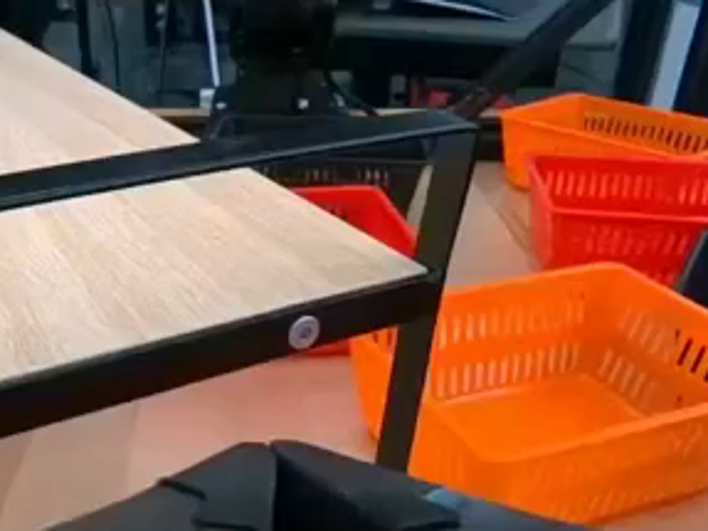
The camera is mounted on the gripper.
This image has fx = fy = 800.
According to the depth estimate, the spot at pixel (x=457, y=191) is 179 mm from the camera.
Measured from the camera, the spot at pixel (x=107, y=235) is 200 mm away.
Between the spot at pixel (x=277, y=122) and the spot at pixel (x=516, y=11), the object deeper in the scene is the spot at pixel (x=516, y=11).
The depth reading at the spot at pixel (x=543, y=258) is 550 mm.
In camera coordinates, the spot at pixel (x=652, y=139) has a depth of 722 mm.
